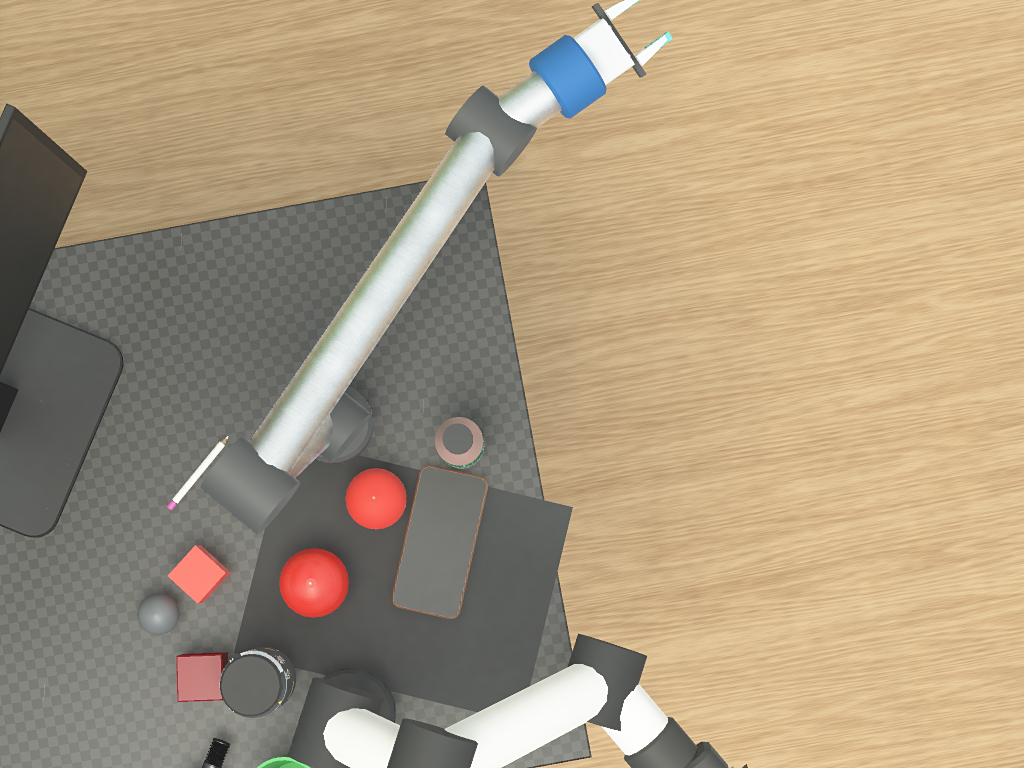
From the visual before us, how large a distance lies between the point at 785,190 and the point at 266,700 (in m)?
1.267

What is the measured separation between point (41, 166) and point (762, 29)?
4.539 feet

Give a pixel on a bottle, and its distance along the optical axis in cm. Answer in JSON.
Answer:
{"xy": [459, 442], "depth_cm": 215.6}

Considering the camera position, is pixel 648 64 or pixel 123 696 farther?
pixel 648 64

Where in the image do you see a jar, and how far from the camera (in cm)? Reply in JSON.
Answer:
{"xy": [257, 682], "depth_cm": 215.1}

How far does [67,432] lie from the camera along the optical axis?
7.491 feet

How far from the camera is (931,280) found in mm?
3076

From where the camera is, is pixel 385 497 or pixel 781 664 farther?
pixel 781 664

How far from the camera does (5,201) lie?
6.360ft

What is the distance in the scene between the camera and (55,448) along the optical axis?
7.487 feet

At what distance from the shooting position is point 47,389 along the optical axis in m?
2.287

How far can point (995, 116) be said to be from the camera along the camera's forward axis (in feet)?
10.151

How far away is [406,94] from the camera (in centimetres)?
310.0

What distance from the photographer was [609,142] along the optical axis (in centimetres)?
309.3

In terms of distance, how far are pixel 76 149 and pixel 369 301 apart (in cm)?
113.1

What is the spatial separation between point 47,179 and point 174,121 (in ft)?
3.521

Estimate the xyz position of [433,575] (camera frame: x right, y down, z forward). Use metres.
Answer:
(-0.081, 0.198, 2.271)

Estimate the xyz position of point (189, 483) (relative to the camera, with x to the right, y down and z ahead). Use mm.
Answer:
(-334, 103, 2281)
